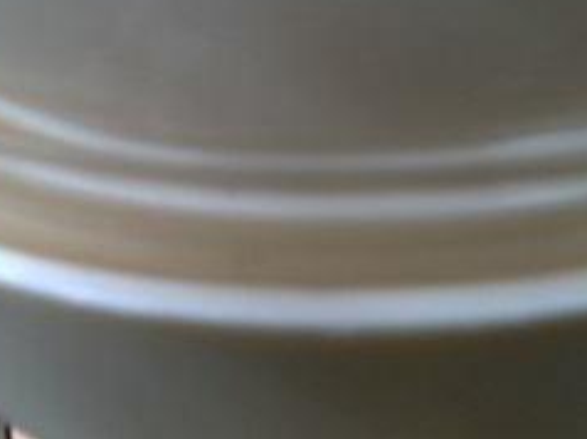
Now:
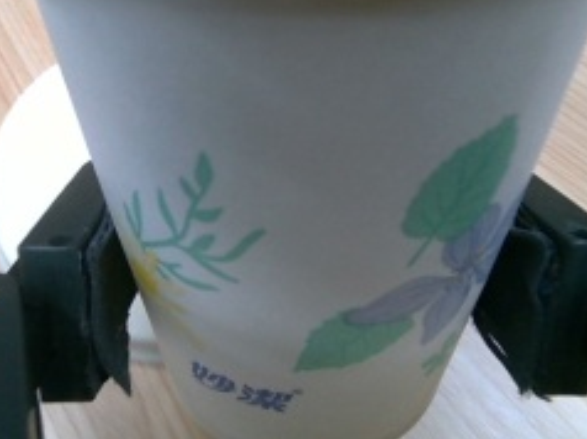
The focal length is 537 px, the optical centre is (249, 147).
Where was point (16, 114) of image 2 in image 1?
out of view
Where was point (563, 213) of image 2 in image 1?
out of view
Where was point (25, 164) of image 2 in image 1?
out of view
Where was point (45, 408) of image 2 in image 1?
out of view
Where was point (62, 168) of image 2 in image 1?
out of view
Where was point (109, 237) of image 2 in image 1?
on the gripper
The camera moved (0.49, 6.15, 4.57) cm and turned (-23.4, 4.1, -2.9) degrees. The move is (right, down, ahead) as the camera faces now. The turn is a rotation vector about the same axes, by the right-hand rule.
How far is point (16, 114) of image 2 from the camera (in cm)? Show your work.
Match in image 1: out of view, so can't triangulate
Estimated depth ≈ 14.6 cm
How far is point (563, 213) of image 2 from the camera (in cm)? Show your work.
Match in image 1: out of view, so can't triangulate
Estimated depth ≈ 7.6 cm
